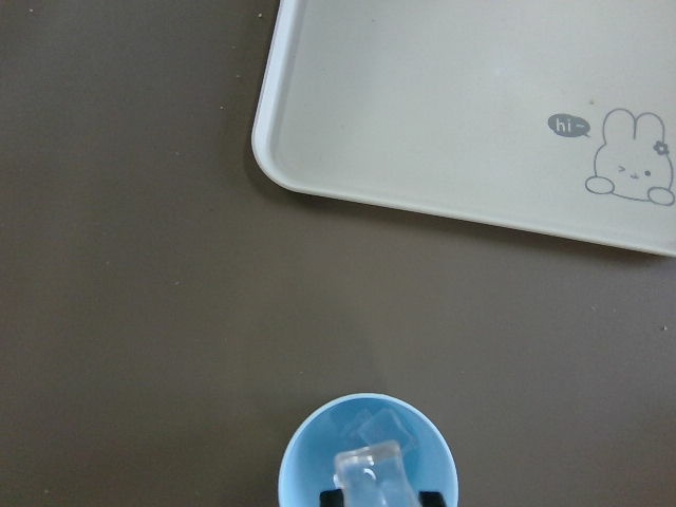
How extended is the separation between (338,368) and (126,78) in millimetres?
234

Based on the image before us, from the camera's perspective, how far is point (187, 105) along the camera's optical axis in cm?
32.1

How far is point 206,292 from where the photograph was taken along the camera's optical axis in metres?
0.301

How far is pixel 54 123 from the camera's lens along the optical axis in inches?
12.46

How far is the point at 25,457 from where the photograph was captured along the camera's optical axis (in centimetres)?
28.2

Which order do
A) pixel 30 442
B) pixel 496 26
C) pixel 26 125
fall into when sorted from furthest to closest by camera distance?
pixel 496 26, pixel 26 125, pixel 30 442

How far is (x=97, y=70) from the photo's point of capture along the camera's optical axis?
324 mm

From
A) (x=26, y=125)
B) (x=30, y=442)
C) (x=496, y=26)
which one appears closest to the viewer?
(x=30, y=442)

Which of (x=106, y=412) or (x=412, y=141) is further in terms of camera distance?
(x=412, y=141)

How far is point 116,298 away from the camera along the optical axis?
0.299 meters

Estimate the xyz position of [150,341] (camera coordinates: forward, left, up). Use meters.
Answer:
(0.295, 0.114, -0.054)

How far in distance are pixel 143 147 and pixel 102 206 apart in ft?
0.149

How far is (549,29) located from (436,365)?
24.4cm

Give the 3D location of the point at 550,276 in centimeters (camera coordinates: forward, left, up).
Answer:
(31.0, -13.4, -1.5)

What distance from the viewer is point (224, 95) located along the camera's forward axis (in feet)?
1.060

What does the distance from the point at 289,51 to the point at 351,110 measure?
2.28 inches

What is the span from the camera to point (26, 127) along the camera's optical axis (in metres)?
0.316

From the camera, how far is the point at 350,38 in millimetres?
332

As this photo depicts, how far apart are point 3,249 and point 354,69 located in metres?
0.251

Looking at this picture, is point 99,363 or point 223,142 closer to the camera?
point 99,363

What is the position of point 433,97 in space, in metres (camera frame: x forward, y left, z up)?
(0.327, -0.063, 0.103)

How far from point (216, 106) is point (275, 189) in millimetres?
69
